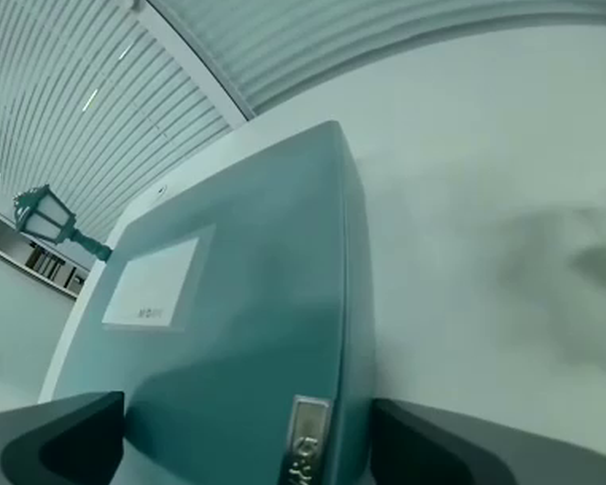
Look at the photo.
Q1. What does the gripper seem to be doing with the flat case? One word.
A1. Grasping

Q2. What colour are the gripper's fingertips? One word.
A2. Black

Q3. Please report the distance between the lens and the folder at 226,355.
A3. 0.066 meters.

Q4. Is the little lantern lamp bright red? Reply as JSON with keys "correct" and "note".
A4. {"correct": false, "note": "The lantern lamp's frame is dark green, not bright red."}

